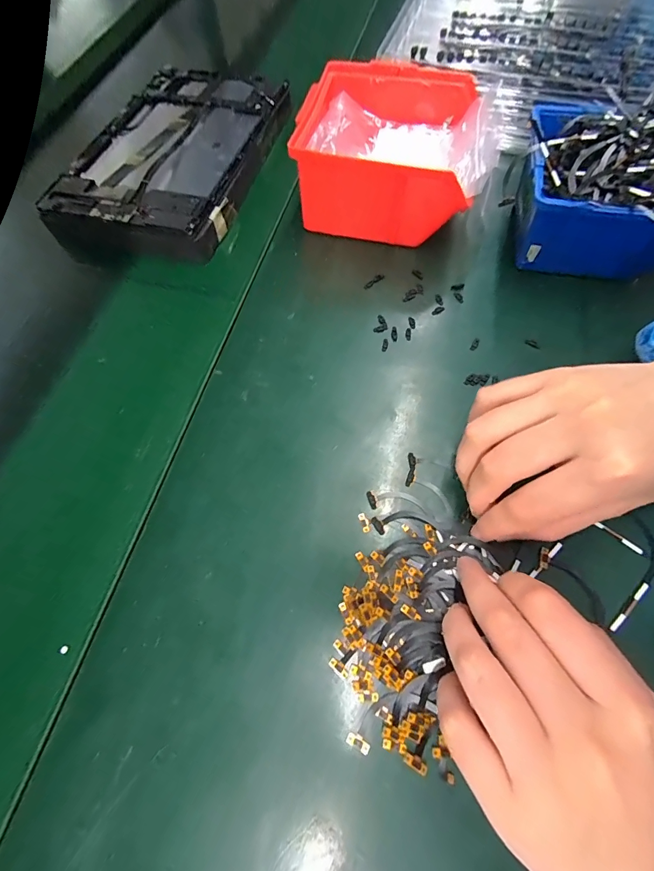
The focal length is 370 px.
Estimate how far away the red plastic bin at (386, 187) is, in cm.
30.4
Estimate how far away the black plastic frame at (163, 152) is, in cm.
36.0
